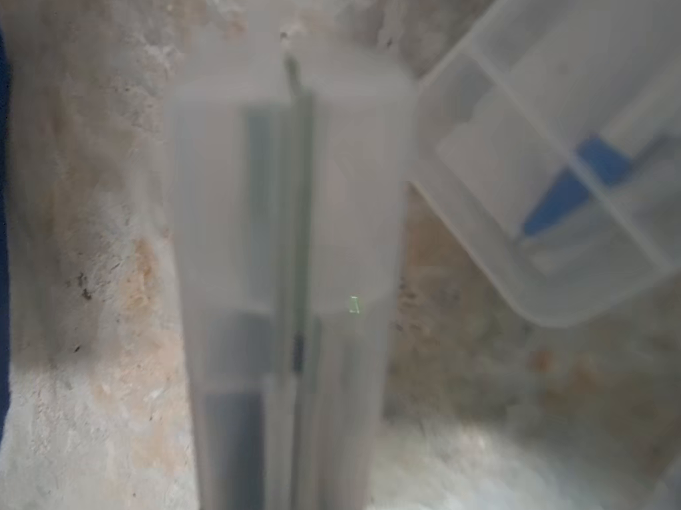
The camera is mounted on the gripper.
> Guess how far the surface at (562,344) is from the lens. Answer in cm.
The camera is 9.0 centimetres from the surface at (562,344).
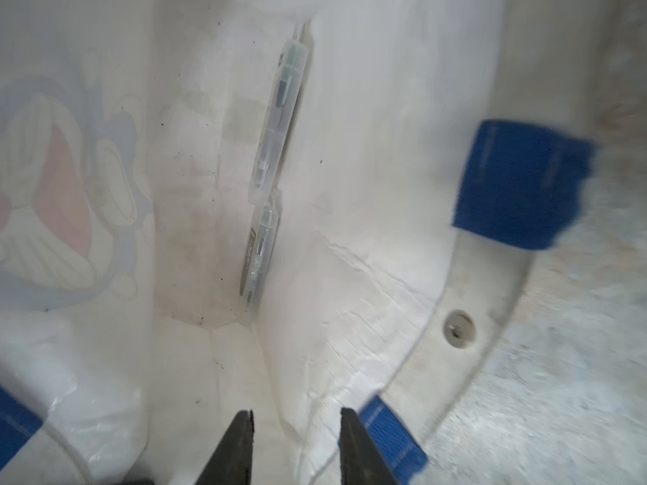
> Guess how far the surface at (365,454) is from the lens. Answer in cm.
The camera is 7.2 centimetres from the surface at (365,454).
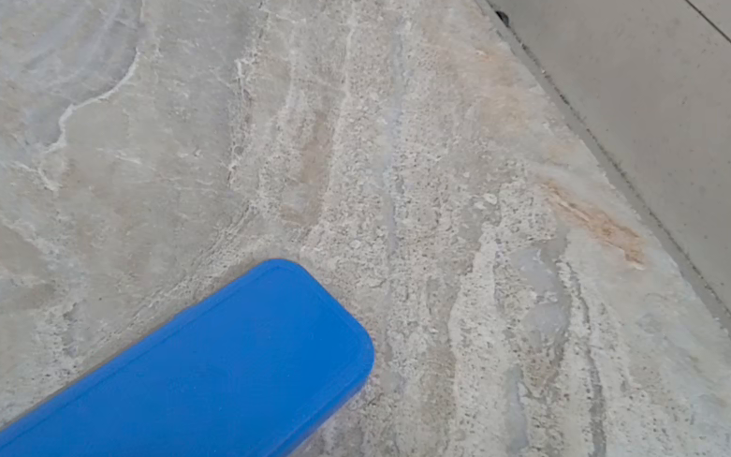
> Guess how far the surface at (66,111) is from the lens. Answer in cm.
The camera is 25.2 centimetres from the surface at (66,111).
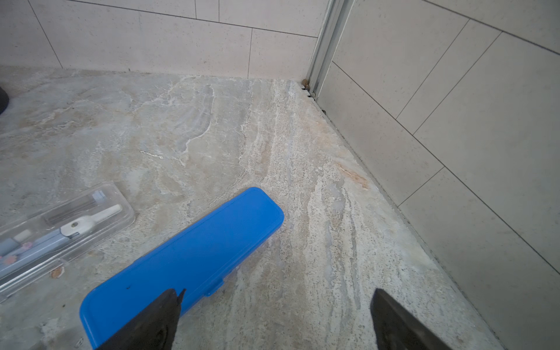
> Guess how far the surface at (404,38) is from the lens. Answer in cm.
The camera is 28.6 centimetres from the surface at (404,38).
